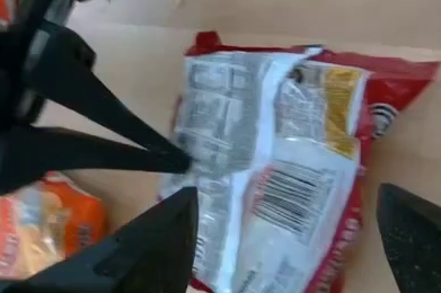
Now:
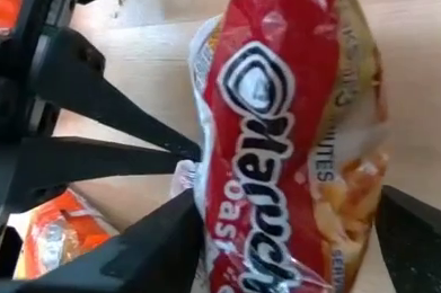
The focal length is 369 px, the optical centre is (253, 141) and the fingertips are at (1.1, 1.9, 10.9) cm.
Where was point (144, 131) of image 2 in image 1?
[129, 130]
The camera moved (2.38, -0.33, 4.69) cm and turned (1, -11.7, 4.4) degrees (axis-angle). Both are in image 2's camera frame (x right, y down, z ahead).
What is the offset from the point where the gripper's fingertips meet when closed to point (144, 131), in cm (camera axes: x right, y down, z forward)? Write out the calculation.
Match in image 1: (129, 130)
Lens distortion: small
Without the rotation = (129, 130) rotated by (-1, 11.7, -4.4) degrees = (208, 143)
Disparity in x = 208 - 144 = 64 px
Pixels from centre = 208 - 253 = -45 px
Depth = (focal length · move right - pixels from centre · move ahead) / disparity = (369 · 2.38 - (-45) · 4.69) / 64 = (878.22 - (-211.05)) / 64 = 1089.27 / 64 = 17.0 cm
Right of the camera = (x - centre x) · depth / focal length = (144 - 253) · 17.0 / 369 = -5.0 cm
Down from the camera = (y - centre y) · depth / focal length = (131 - 141) · 17.0 / 369 = -0.5 cm
Offset = (right, down, depth) - fingertips = (-5.0, -0.5, 17.0) - (1.1, 1.9, 10.9) = (-6.1, -2.4, 6.1) cm
Would closing now pinch that exact spot? no
